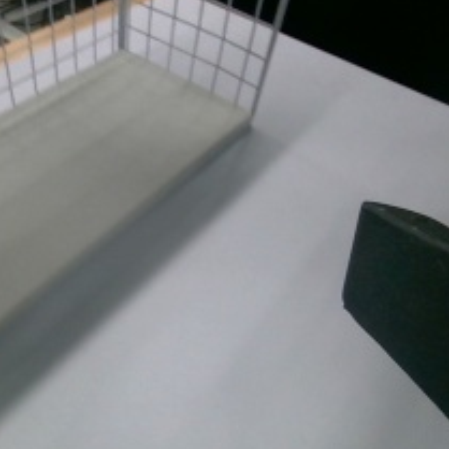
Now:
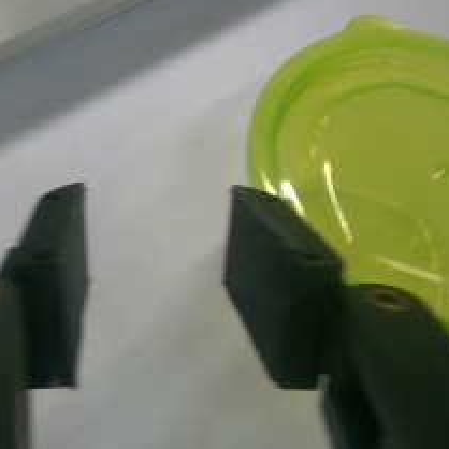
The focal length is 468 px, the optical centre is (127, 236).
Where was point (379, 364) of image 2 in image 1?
on the gripper
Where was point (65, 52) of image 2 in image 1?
[19, 330]
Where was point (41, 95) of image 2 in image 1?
[5, 379]
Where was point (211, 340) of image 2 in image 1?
out of view
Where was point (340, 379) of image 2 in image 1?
on the gripper
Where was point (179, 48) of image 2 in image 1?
[111, 310]
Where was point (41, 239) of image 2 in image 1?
on the gripper
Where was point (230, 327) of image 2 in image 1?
out of view
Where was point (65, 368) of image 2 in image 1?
on the gripper
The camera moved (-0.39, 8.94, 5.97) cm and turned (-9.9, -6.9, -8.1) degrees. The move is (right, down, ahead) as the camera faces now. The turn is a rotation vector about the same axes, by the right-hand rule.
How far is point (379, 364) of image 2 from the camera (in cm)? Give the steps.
Match in image 1: it moves with the camera, so can't triangulate
Depth by eye ~ 6.2 cm
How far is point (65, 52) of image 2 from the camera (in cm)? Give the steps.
Match in image 1: (19, 330)
Lens distortion: small
Without the rotation = (19, 330) rotated by (9.9, 6.9, 8.1) degrees = (72, 235)
Parallax in y = 235 - 52 = 183 px
Pixels from centre = 235 - 236 = -1 px
Depth = (focal length * move down - pixels from centre * move ahead) / parallax = (468 * 8.94 - (-1) * 5.97) / 183 = (4183.92 - (-5.97)) / 183 = 4189.89 / 183 = 22.9 cm
